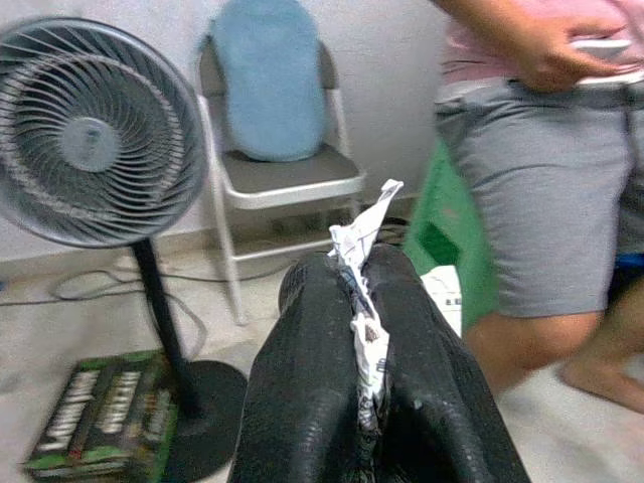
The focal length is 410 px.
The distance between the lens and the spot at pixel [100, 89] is 46cm.
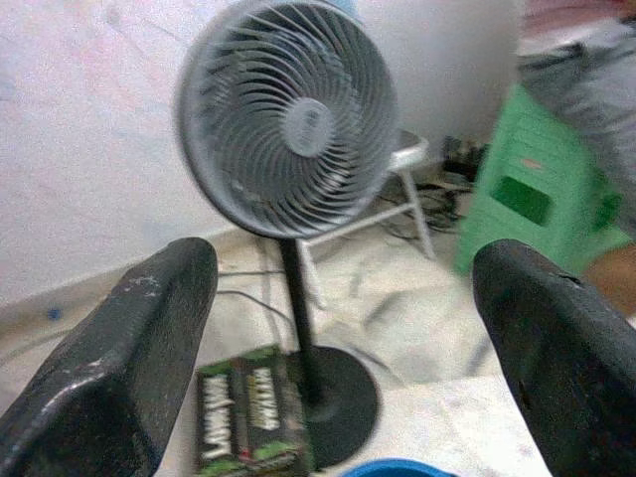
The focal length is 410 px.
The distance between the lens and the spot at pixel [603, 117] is 65cm.
